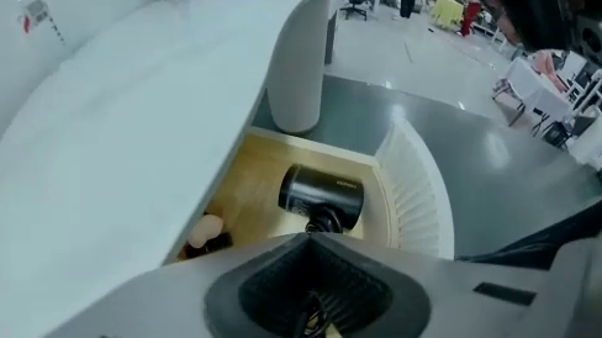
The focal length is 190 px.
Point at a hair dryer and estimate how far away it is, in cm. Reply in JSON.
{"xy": [323, 190], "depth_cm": 24.6}
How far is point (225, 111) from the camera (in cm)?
10.7
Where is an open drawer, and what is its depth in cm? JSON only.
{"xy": [249, 180], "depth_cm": 31.4}
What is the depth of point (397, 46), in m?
2.444
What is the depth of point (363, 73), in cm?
194.1
